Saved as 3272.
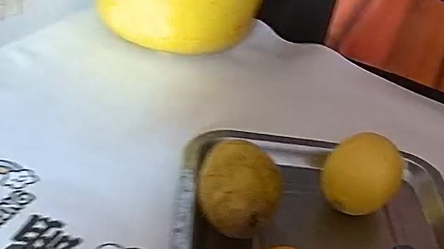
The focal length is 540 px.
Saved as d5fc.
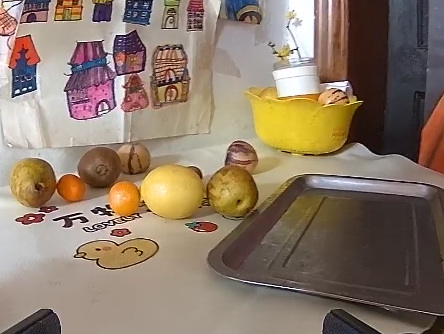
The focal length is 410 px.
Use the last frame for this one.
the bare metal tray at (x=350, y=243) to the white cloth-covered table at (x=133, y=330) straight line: 0.213 m.
